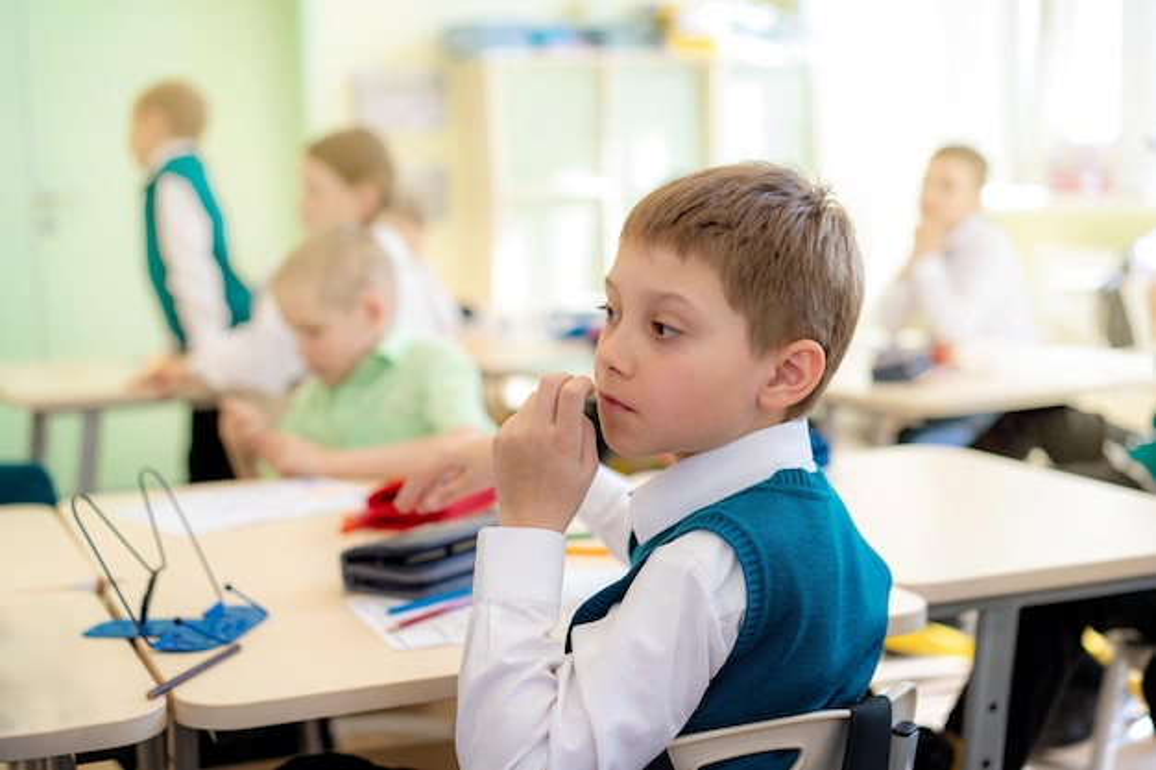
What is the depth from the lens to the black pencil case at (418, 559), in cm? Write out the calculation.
Edge pixels: (340, 560), (496, 522)
Actual size across the line of sight ≈ 19.2 cm
Size in pixels = sqrt((496 - 340)^2 + (560 - 522)^2) = 161 px
Focal length ≈ 1420 px
Depth = focal length * actual size / size in pixels = 1420 * 19.2 / 161 = 169.3 cm
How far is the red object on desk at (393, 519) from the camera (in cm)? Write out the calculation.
Edge pixels: (348, 515), (490, 507)
Actual size across the line of sight ≈ 20.2 cm
Size in pixels = sqrt((490 - 348)^2 + (515 - 507)^2) = 142 px
Depth = focal length * actual size / size in pixels = 1420 * 20.2 / 142 = 202.0 cm
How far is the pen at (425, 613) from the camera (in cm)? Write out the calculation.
Edge pixels: (386, 630), (471, 599)
Actual size across the line of sight ≈ 10.3 cm
Size in pixels = sqrt((471 - 386)^2 + (630 - 599)^2) = 90 px
Depth = focal length * actual size / size in pixels = 1420 * 10.3 / 90 = 162.5 cm
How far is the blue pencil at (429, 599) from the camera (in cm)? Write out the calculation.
Edge pixels: (386, 611), (472, 590)
Actual size across the line of sight ≈ 10.3 cm
Size in pixels = sqrt((472 - 386)^2 + (611 - 590)^2) = 89 px
Depth = focal length * actual size / size in pixels = 1420 * 10.3 / 89 = 164.3 cm
